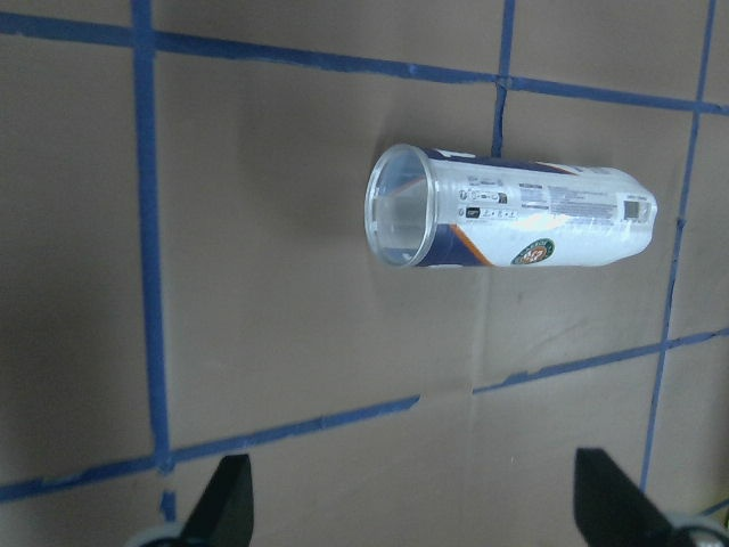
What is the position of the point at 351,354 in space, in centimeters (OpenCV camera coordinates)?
(-1.3, 5.8, 37.0)

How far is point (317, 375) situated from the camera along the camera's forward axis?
36.0cm

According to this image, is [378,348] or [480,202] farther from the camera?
[378,348]

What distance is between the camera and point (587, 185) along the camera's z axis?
35.4 centimetres

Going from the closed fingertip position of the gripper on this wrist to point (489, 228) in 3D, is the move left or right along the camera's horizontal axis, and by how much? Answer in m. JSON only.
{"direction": "right", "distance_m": 0.059}

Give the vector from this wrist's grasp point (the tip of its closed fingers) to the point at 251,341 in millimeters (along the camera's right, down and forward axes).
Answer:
(-87, -15, 173)

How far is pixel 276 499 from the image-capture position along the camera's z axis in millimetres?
363

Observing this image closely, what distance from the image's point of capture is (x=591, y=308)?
480mm

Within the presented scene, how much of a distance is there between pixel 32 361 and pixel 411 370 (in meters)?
0.243

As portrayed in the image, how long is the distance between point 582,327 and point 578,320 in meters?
0.010

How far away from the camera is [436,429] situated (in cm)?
42.0

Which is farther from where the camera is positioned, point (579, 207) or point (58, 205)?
point (579, 207)

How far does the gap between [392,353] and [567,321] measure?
0.180 metres

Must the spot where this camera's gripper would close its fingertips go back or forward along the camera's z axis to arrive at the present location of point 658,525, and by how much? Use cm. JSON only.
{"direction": "back", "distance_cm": 5.1}

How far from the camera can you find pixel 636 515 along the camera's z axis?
0.365 feet

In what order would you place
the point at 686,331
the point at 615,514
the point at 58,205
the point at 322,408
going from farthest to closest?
the point at 686,331
the point at 322,408
the point at 58,205
the point at 615,514

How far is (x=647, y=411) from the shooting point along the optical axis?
0.554 meters

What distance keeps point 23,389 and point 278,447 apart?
0.510 ft

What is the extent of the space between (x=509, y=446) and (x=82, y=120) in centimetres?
40.5

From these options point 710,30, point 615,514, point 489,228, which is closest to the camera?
point 615,514

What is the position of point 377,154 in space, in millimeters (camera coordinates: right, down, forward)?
(5, -79, 350)

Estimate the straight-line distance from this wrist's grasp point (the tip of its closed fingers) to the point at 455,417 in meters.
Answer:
0.279

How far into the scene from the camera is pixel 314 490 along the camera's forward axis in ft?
1.235

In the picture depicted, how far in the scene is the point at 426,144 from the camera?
1.203ft

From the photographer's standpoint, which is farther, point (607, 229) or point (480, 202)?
point (607, 229)

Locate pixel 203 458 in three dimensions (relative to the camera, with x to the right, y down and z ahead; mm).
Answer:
(-105, 118, 333)

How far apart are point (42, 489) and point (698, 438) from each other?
2.152 feet
